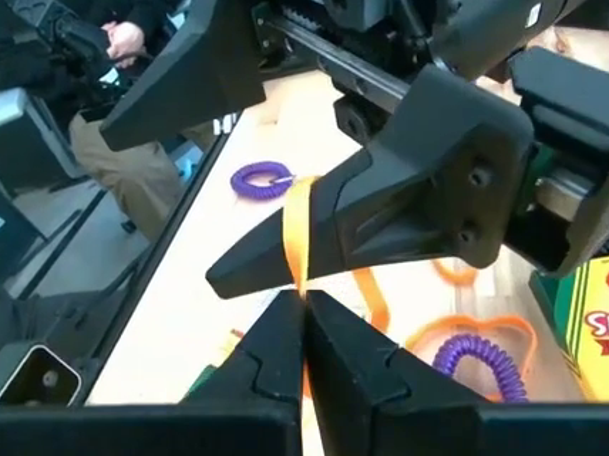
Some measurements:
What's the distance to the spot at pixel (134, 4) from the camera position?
The camera is 123.0 centimetres from the spot at pixel (134, 4).
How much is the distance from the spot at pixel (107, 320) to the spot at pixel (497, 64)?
I get 29.1 centimetres.
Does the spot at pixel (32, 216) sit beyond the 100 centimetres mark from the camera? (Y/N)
Y.
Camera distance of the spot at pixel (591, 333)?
Looks like 21.5 centimetres.
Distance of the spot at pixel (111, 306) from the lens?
Close to 33.0 centimetres.
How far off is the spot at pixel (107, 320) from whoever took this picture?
32.3 centimetres from the camera.
